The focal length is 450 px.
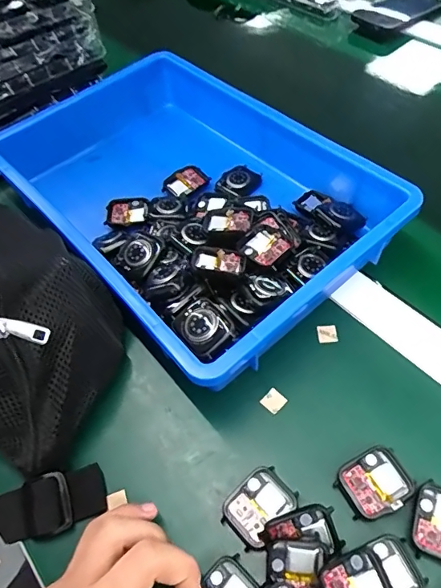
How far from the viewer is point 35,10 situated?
0.485 metres

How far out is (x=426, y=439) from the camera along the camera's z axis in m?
0.322

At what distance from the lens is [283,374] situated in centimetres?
36.0

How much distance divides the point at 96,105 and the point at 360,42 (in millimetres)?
445

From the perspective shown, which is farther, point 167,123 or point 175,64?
point 167,123

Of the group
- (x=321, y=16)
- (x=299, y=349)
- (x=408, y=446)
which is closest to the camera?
(x=408, y=446)

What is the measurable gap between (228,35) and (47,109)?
73.3 cm

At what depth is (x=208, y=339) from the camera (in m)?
0.315

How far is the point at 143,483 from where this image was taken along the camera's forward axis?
1.047ft

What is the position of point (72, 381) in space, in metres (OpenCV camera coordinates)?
(-0.106, 0.062, 0.322)

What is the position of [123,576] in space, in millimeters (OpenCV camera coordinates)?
(-51, 150, 240)

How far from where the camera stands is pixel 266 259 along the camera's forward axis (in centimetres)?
36.9

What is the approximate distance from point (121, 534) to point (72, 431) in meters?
0.092

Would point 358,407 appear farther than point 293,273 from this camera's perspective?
No

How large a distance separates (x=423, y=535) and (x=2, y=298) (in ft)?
1.048

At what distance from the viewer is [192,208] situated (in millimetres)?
453

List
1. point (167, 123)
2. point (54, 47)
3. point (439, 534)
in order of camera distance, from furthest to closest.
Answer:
point (167, 123)
point (54, 47)
point (439, 534)

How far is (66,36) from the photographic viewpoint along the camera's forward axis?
513 mm

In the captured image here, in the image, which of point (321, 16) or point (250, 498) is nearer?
point (250, 498)

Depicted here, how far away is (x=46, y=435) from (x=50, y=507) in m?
0.047

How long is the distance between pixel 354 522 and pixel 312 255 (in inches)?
7.99

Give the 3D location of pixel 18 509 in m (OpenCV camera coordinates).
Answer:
(-0.142, 0.151, 0.317)

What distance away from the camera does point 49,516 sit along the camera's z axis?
0.306 m
